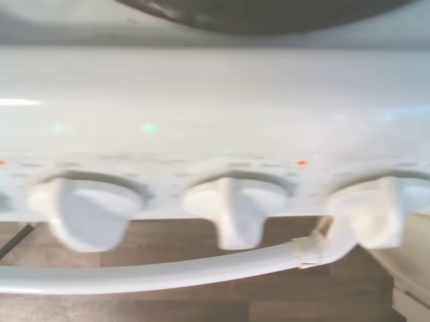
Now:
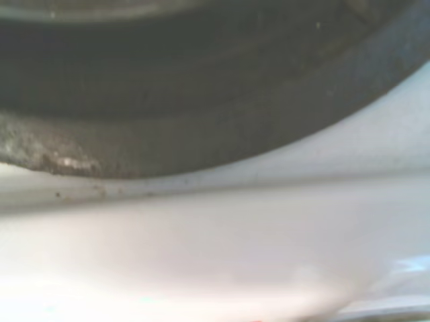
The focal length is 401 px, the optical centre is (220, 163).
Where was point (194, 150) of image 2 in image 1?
[289, 16]
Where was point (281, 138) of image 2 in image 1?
[350, 14]
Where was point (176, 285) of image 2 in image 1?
[265, 110]
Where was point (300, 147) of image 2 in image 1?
[360, 25]
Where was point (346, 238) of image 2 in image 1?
[385, 90]
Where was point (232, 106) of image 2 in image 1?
out of view
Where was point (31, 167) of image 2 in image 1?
[170, 18]
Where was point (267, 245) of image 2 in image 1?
[331, 89]
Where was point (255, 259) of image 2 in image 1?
[321, 98]
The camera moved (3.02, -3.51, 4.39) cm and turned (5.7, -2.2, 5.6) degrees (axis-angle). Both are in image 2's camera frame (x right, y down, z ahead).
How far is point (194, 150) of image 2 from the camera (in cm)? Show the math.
In image 1: (289, 16)
Lens distortion: small
With the camera's turn undone = (289, 16) rotated by (-5.7, 2.2, -5.6) degrees = (290, 52)
Parallax in y = 52 - 150 = -98 px
Pixels from centre = 52 - 163 = -111 px
Depth = (focal length * move down - pixels from centre * move ahead) / parallax = (401 * (-3.51) - (-111) * 4.39) / (-98) = (-1407.51 - (-487.29)) / (-98) = -920.22 / (-98) = 9.4 cm
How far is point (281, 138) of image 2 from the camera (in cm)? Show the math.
In image 1: (350, 14)
Lens distortion: small
With the camera's turn undone = (350, 14) rotated by (-5.7, 2.2, -5.6) degrees = (350, 44)
Parallax in y = 44 - 138 = -94 px
Pixels from centre = 44 - 163 = -119 px
Depth = (focal length * move down - pixels from centre * move ahead) / parallax = (401 * (-3.51) - (-119) * 4.39) / (-94) = (-1407.51 - (-522.41)) / (-94) = -885.1 / (-94) = 9.4 cm
